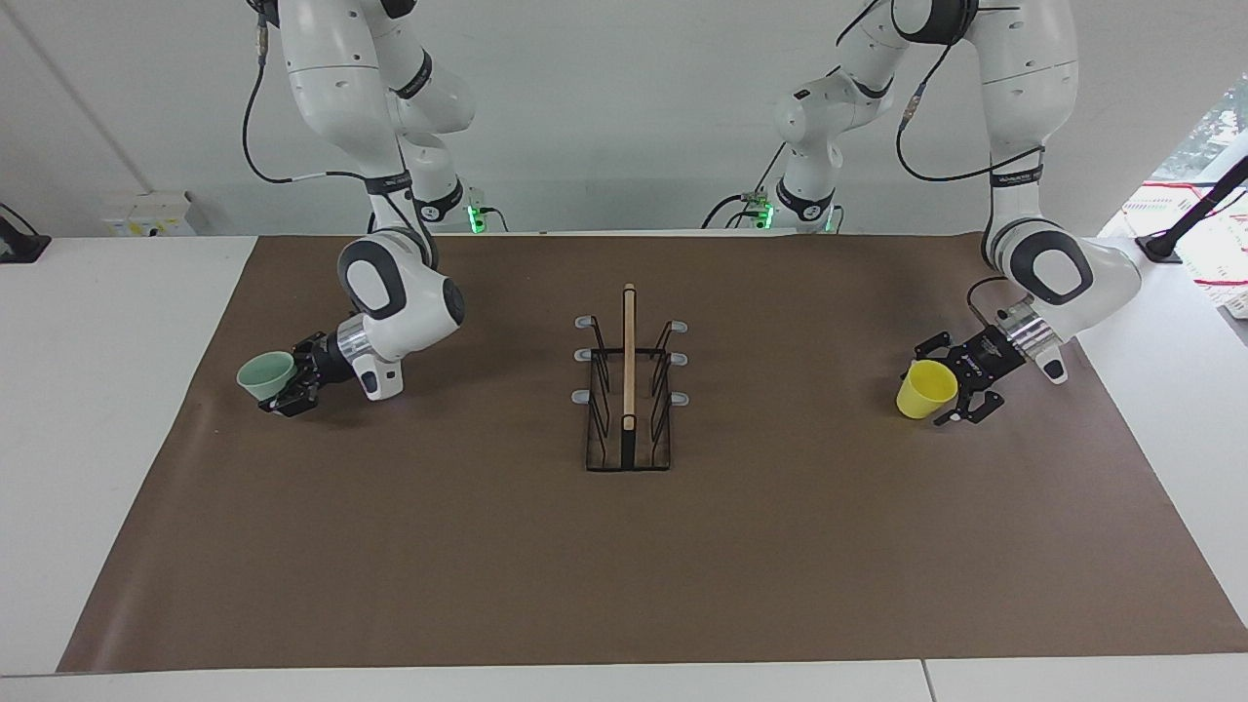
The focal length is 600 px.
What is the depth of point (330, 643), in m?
0.792
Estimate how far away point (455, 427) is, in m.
0.981
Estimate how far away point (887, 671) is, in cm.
78.2
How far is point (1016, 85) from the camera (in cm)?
77.9
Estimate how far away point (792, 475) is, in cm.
94.4
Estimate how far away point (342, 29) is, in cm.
71.5
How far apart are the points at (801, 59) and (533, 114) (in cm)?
74.8
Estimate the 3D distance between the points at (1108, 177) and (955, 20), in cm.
166.9
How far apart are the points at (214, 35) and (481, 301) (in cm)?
107.4
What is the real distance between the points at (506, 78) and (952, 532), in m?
1.480
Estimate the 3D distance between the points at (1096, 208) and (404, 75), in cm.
228.4
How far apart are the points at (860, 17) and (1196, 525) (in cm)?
94.6
